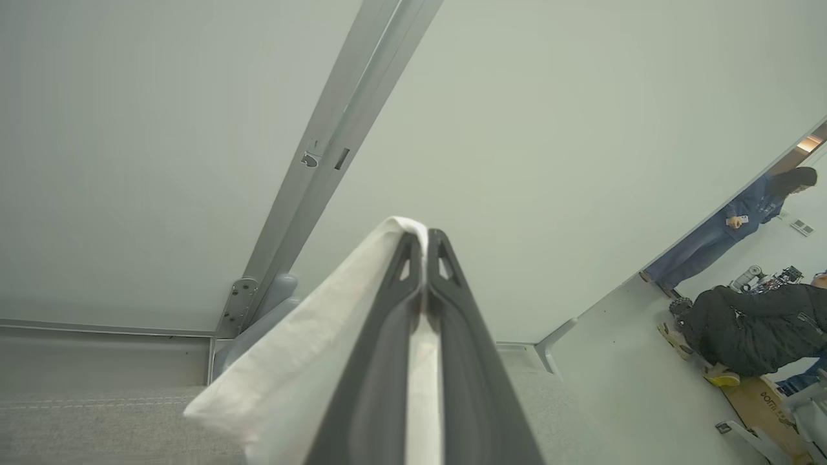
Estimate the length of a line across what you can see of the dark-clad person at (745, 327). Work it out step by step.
True span ≈ 53.0 cm
Edge pixels: (741, 294), (752, 375)
Span in pixels = sqrt((752 - 741)^2 + (375 - 294)^2) = 82 px
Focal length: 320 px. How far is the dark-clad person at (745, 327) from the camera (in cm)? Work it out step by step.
Distance = focal length * true span / span in pixels = 320 * 53.0 / 82 = 206.8 cm
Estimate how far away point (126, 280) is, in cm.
44.5
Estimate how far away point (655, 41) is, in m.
0.450
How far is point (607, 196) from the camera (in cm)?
67.5
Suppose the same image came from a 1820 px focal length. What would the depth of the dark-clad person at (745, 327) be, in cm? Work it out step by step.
Distance = focal length * true span / span in pixels = 1820 * 53.0 / 82 = 1176.3 cm
